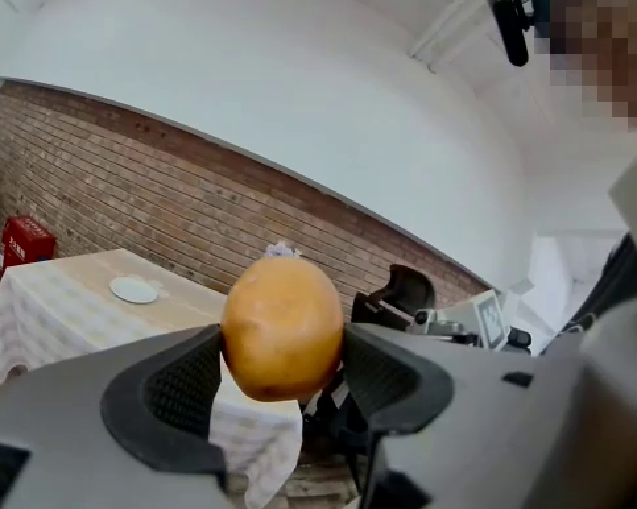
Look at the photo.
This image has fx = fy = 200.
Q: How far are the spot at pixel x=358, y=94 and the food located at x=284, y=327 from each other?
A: 1336 millimetres
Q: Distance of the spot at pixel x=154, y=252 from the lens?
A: 846 millimetres
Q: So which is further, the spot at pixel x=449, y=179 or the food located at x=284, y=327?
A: The spot at pixel x=449, y=179
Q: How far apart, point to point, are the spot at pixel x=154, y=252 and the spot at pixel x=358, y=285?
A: 1193 millimetres
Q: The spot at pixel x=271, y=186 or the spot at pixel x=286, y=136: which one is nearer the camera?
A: The spot at pixel x=286, y=136
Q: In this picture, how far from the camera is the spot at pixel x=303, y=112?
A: 879 millimetres
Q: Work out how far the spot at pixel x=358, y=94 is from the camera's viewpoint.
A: 964 millimetres
